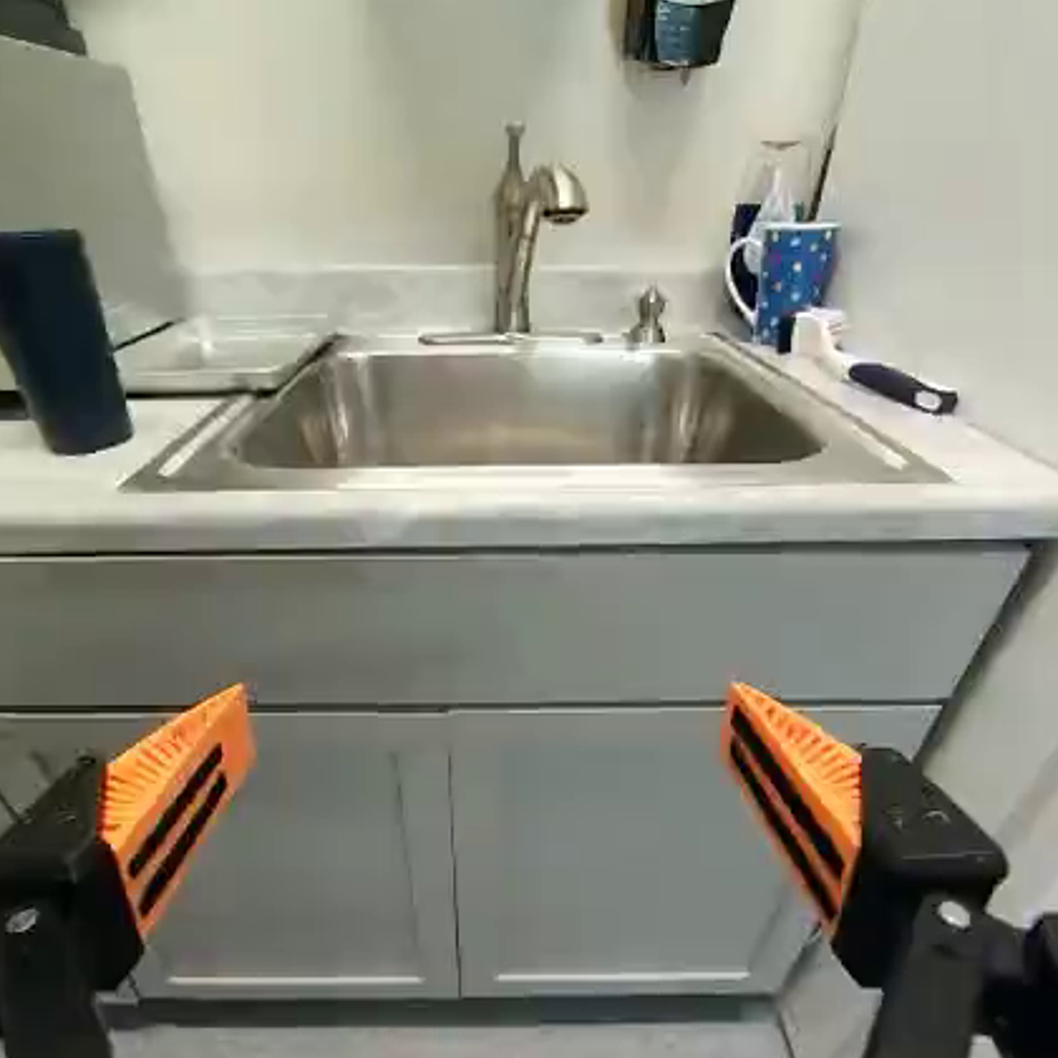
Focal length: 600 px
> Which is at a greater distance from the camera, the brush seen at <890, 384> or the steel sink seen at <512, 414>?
That's the steel sink.
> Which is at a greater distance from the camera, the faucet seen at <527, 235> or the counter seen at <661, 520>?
That's the faucet.
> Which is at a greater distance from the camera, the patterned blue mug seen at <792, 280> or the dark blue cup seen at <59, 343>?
That's the patterned blue mug.
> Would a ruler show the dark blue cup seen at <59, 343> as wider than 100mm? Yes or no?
No
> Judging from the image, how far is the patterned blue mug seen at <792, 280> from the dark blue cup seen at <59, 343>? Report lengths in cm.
Straight line: 81.8cm.
